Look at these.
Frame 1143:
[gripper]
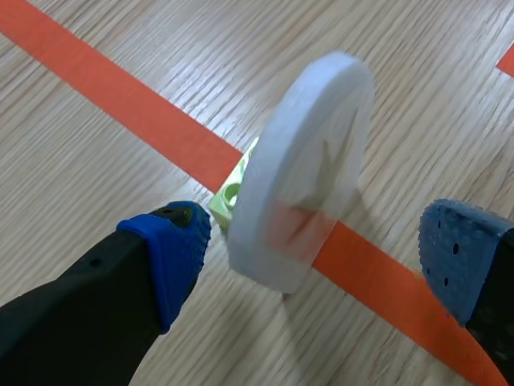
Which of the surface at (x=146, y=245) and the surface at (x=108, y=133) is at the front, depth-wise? The surface at (x=146, y=245).
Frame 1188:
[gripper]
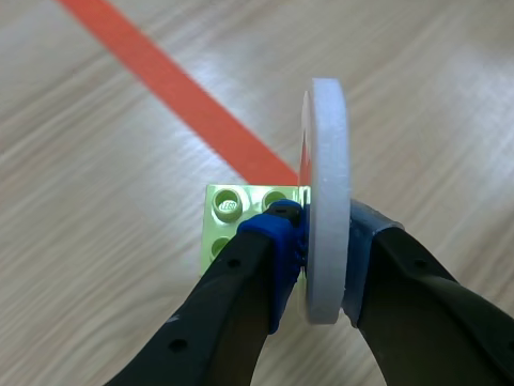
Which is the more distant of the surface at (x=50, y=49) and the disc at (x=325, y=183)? The surface at (x=50, y=49).
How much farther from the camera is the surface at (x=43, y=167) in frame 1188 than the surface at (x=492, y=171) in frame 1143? 4.9 cm.
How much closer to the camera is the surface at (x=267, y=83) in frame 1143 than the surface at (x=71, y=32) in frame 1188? 5.5 cm.
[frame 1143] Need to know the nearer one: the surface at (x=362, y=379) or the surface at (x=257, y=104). The surface at (x=362, y=379).
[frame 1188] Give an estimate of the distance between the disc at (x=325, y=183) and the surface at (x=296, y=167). 9.3 cm.
